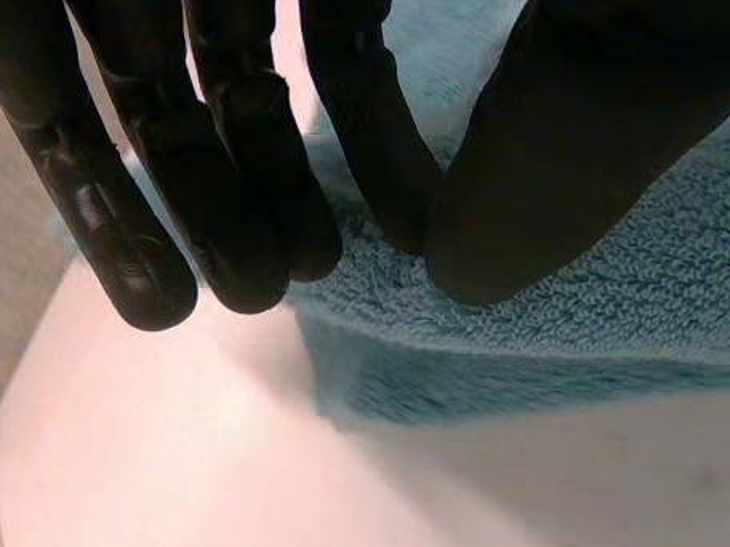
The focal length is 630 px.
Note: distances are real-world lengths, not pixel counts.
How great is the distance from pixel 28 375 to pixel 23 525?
17.2 centimetres

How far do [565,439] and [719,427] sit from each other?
40mm

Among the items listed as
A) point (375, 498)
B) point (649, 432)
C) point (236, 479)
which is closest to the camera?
point (649, 432)

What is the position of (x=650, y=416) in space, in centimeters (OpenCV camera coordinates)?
(7.7, 3.9, 17.2)

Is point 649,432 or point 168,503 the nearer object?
point 649,432

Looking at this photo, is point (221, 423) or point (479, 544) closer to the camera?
point (479, 544)

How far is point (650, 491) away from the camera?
6.44 inches

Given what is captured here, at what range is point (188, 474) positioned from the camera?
1.059 ft

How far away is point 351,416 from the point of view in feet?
0.829

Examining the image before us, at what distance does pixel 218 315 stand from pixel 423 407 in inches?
7.01

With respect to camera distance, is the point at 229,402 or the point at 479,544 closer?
the point at 479,544

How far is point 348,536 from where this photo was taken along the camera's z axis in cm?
22.8

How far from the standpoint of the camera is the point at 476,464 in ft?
0.665

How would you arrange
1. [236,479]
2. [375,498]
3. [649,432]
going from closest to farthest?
1. [649,432]
2. [375,498]
3. [236,479]

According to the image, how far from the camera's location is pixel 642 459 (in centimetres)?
16.8

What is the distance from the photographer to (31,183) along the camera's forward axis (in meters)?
0.584

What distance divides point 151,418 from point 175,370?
0.111 feet

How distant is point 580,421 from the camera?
184 millimetres

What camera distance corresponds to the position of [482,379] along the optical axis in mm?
212

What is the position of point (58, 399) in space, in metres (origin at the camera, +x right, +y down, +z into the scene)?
(-0.255, 0.104, 0.500)

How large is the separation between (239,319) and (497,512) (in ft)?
0.652

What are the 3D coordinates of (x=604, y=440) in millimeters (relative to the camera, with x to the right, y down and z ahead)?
(67, 47, 177)

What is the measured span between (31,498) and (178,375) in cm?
21.0
